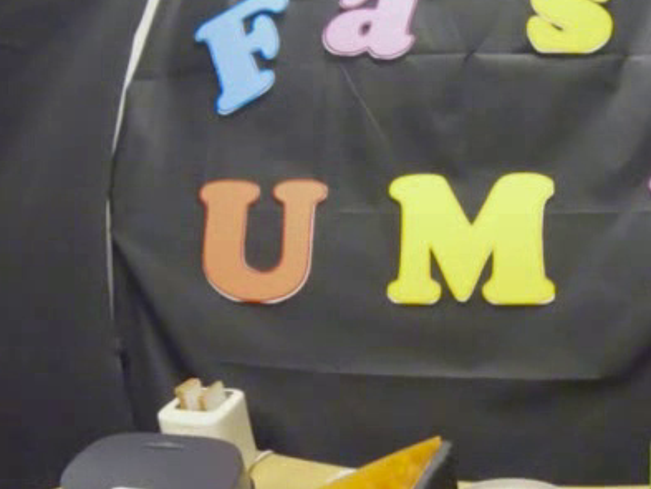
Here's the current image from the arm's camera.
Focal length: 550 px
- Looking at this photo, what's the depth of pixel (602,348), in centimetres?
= 94.7
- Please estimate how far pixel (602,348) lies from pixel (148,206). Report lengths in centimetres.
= 120.1
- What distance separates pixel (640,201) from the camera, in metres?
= 0.944
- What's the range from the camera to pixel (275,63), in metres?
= 1.335
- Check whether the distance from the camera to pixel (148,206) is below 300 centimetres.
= Yes.
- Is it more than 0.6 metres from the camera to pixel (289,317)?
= Yes.
